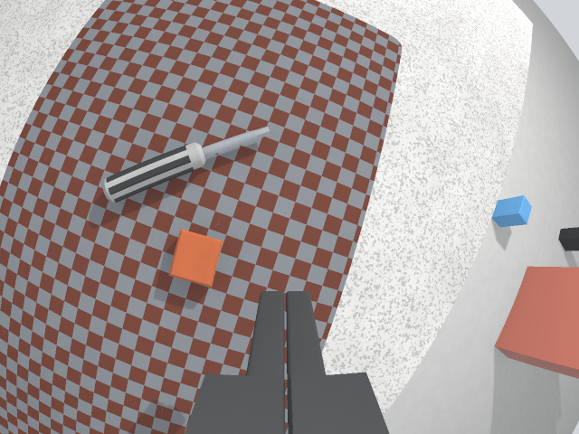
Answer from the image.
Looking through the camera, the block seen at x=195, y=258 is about 183 mm away.
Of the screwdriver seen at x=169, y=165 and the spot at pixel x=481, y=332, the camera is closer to the screwdriver seen at x=169, y=165.
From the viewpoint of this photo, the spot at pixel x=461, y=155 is 259 mm away.
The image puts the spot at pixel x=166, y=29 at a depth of 207 mm.
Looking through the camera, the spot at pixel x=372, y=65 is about 245 mm away.
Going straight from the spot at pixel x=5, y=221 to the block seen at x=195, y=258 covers 175 mm.
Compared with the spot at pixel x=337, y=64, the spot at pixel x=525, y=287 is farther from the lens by 1178 mm.
